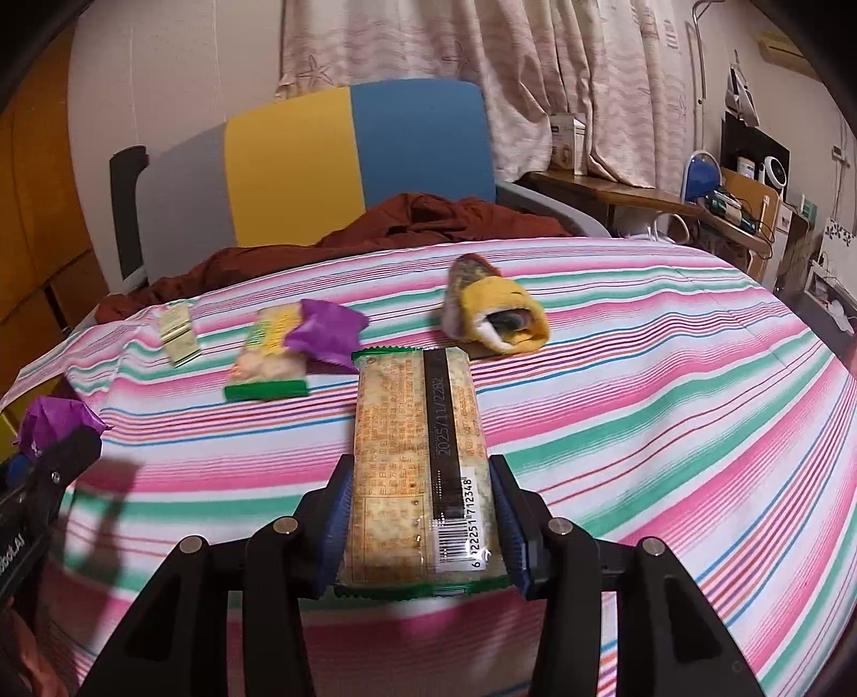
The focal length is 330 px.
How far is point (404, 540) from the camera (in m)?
0.093
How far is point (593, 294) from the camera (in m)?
0.269
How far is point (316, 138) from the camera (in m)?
0.678
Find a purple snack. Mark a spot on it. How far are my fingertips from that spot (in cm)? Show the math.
Where the fingertips would meet: at (423, 465), depth: about 12.9 cm
Purple snack: at (328, 330), depth: about 20.5 cm
Ahead = object depth - fingertip depth = 20.5 - 12.9 = 7.6 cm
Right of the fingertips: about -6.0 cm
Down from the fingertips: about -6.5 cm
Distance = sqrt(ahead^2 + right^2 + down^2) = sqrt(7.6^2 + (-6.0)^2 + (-6.5)^2) = 11.7 cm
